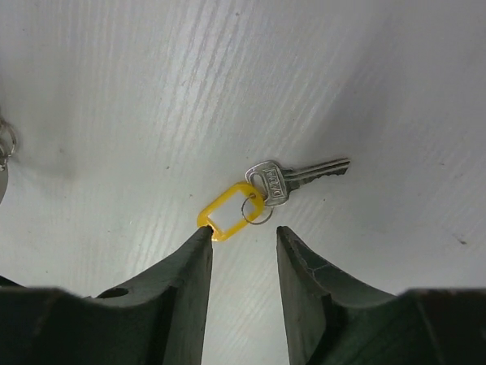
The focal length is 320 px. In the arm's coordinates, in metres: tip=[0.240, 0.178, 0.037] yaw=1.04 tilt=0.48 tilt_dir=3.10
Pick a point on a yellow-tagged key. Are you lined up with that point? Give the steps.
Yellow-tagged key: pixel (222, 215)
Where the gripper would land: (257, 204)
Offset right in the image ≈ -0.021 m
Offset up in the image ≈ -0.010 m
Image right, in the arm's axes = (cos(yaw), sin(yaw)) = (cos(1.04), sin(1.04)) = (0.506, 0.862)
Image up, in the arm's axes = (-sin(yaw), cos(yaw)) = (-0.862, 0.506)
Move = offset right × image right + offset up × image up = -0.021 × (0.506, 0.862) + (-0.010) × (-0.862, 0.506) = (-0.002, -0.023) m
Goal = tip + move = (0.240, 0.178) + (-0.002, -0.023) = (0.238, 0.155) m
Length of the move = √((-0.002)² + (-0.023)²) = 0.023 m
Lined up (within 0.02 m)? 0.023 ≥ 0.02, so no
